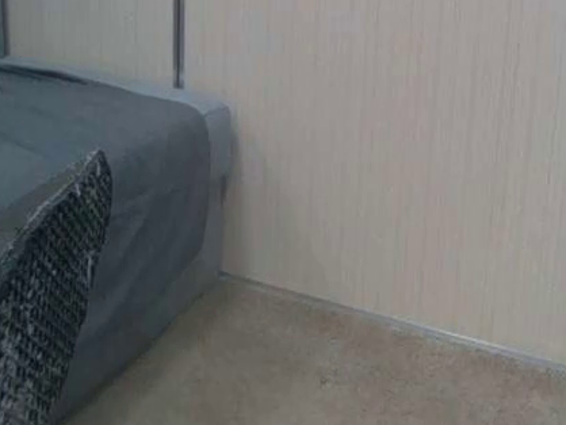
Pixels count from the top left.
> Please report the distance between the lens and the spot at [157, 307].
[1] 120 cm [2] 190 cm [3] 76 cm [4] 48 cm
[1] 120 cm
> Give the depth of the spot at [443, 376] relative to the camera.
[1] 221 cm [2] 118 cm
[2] 118 cm
> Find the depth of the spot at [438, 420].
[1] 798 cm [2] 107 cm [3] 209 cm [4] 409 cm
[2] 107 cm
> What distance separates the spot at [201, 316] from the spot at [466, 359]?
[1] 243 cm [2] 111 cm [3] 51 cm
[3] 51 cm
> The spot at [466, 359] — depth?
[1] 33 cm [2] 237 cm [3] 64 cm [4] 123 cm
[4] 123 cm
> depth of the spot at [218, 224]
[1] 71 cm [2] 140 cm [3] 197 cm [4] 100 cm
[2] 140 cm
> does the camera sit more than 53 cm from the spot at [389, 236]
[1] No [2] Yes
[2] Yes
> In this picture, how far from the camera is the spot at [201, 316]?
[1] 64 cm [2] 131 cm
[2] 131 cm
